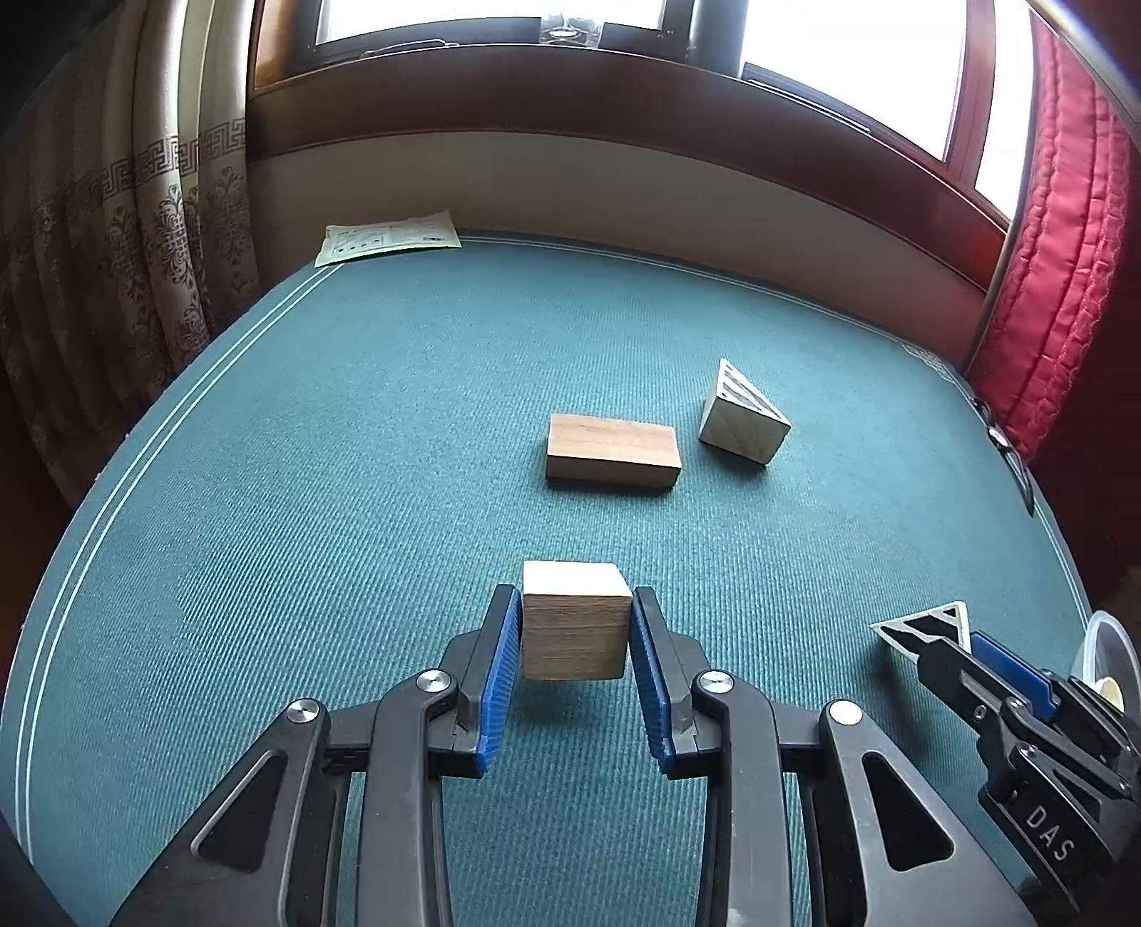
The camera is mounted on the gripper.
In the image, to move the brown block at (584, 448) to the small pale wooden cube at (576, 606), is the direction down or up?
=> down
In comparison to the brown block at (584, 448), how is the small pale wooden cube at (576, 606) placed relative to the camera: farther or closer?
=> closer
